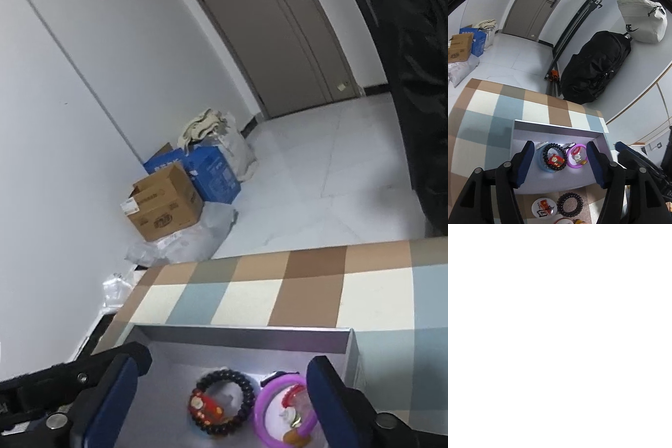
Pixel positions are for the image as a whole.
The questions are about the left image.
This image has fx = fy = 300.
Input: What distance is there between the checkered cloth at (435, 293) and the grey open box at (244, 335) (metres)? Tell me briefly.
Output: My estimate is 0.154 m.
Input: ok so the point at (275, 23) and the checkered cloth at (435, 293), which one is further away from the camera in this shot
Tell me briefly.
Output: I think the point at (275, 23).
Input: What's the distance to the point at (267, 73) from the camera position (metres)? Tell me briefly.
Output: Close to 2.266 m.
